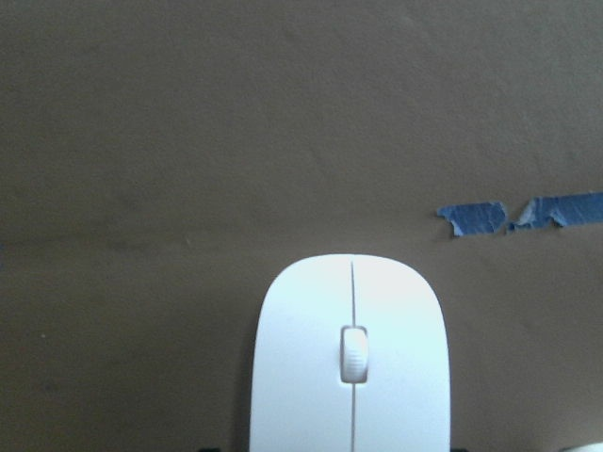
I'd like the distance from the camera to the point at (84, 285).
14 cm.
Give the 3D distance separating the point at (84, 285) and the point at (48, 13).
9 cm.
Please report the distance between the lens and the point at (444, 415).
12 cm.
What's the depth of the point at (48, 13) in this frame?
14 cm.
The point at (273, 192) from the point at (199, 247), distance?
3 cm.
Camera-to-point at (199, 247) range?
14 cm.
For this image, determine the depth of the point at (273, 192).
14 cm.
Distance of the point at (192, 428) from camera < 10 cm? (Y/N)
N.
